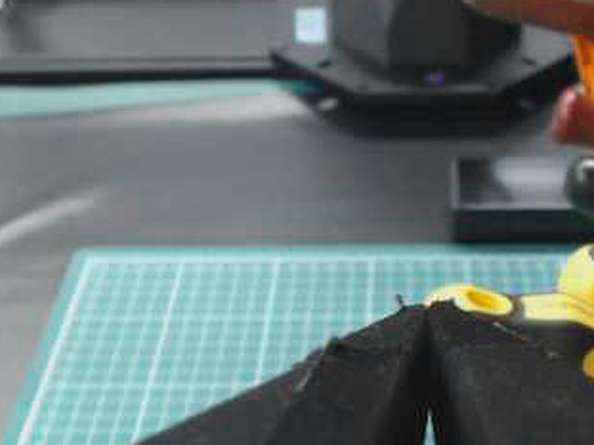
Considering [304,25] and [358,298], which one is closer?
[358,298]

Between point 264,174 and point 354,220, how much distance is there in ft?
0.207

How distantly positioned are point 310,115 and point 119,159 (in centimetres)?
10.6

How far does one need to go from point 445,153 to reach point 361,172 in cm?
4.6

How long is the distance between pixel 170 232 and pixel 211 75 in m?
0.147

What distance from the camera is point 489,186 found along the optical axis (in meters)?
0.595

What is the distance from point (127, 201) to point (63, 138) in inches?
2.91

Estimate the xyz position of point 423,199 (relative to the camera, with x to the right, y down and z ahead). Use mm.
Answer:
(62, -11, 615)

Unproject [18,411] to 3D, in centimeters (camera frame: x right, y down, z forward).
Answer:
(-11.5, 7.8, 52.0)

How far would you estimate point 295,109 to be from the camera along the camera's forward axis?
0.692 metres

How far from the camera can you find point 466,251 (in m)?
0.580

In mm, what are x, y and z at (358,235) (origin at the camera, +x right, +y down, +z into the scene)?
(29, 6, 595)

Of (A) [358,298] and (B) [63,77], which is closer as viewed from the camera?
(A) [358,298]

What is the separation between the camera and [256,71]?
72.2 cm

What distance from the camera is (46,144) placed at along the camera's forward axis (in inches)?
26.90

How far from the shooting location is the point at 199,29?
0.791 meters

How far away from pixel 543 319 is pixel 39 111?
1.554 ft

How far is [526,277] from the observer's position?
22.10 inches

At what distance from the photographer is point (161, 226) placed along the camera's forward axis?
2.018ft

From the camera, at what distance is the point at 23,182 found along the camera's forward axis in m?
0.654

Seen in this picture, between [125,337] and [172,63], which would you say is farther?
[172,63]
